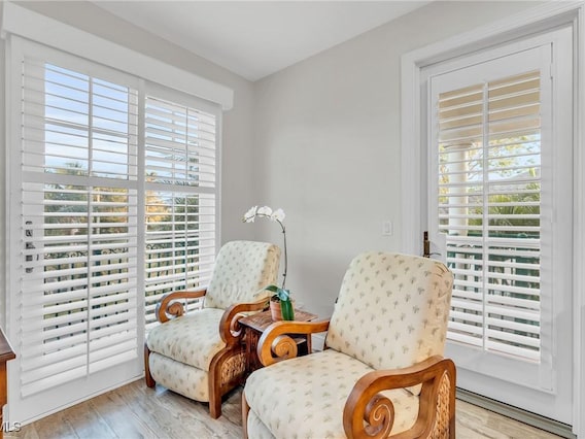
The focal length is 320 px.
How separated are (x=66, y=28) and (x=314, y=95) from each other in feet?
6.38

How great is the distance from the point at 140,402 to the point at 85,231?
3.92ft

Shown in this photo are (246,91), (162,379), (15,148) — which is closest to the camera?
(15,148)

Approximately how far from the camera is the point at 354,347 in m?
1.69

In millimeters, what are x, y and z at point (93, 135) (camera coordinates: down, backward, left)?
(-579, -2133, 1374)

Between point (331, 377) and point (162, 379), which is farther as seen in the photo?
point (162, 379)

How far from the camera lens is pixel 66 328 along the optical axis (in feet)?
6.48

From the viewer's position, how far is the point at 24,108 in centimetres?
184

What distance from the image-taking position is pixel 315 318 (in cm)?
212

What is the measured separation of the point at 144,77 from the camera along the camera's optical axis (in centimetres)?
242

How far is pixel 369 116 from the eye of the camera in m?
2.62

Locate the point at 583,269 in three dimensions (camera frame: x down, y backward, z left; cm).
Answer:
(27, -177, -155)

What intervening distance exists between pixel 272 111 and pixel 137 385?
276cm

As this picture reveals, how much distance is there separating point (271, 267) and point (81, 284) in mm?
1299

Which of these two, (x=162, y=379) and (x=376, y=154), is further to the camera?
(x=376, y=154)

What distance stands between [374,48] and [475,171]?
1.27 m

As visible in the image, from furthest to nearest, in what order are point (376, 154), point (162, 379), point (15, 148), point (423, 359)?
1. point (376, 154)
2. point (162, 379)
3. point (15, 148)
4. point (423, 359)

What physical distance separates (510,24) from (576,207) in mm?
1142

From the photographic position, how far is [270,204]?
3.37m

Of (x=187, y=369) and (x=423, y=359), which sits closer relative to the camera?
(x=423, y=359)

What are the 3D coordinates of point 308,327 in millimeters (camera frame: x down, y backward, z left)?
(600, -1781, -86)

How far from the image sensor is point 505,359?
6.64 feet

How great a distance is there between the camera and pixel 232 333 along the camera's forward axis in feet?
6.72
